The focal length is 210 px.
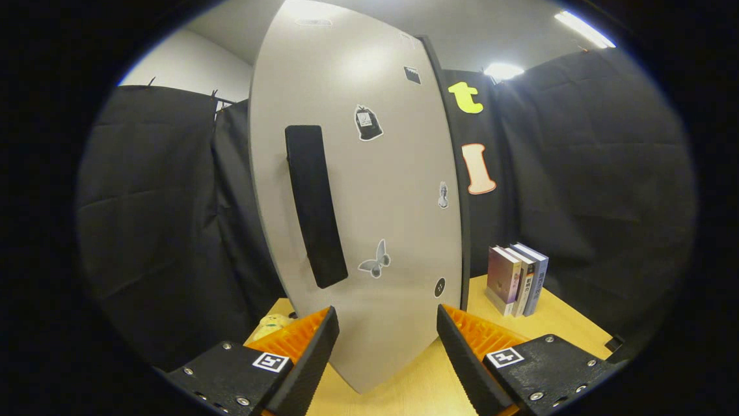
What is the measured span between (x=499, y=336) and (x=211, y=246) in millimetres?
1246

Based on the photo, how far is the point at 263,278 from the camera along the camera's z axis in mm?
1035

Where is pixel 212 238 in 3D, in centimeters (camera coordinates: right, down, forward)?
(-86.1, 17.1, 91.8)

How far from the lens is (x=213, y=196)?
3.222 ft

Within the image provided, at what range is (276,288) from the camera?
1.043 m

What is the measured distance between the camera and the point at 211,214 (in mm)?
953

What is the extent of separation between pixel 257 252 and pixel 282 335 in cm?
111.0

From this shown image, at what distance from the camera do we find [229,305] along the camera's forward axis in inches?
34.21

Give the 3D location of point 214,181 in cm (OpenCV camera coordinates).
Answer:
(-92.0, -19.4, 101.3)

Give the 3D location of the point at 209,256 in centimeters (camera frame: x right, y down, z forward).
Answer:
(-85.8, 27.3, 86.4)

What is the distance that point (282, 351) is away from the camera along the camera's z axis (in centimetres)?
7.8

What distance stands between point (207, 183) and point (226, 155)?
0.221m

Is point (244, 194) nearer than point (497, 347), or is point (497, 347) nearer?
point (497, 347)

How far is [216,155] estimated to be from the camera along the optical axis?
40.60 inches

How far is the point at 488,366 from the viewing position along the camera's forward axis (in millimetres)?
54

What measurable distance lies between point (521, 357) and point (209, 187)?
1.367m

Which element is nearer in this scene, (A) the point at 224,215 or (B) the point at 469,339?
(B) the point at 469,339

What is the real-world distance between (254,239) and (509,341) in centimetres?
119.6

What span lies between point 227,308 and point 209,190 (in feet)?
2.465

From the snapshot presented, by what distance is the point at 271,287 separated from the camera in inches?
40.94
